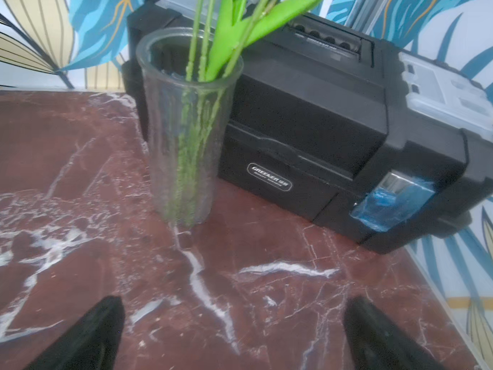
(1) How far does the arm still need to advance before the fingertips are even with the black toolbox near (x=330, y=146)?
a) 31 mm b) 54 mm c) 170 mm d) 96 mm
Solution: c
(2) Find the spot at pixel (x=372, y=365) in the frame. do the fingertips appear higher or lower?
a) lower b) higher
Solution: b
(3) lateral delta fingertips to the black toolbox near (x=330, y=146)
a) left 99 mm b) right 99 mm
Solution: b
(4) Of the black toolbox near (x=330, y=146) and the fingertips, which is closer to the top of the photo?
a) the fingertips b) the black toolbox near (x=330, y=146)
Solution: b
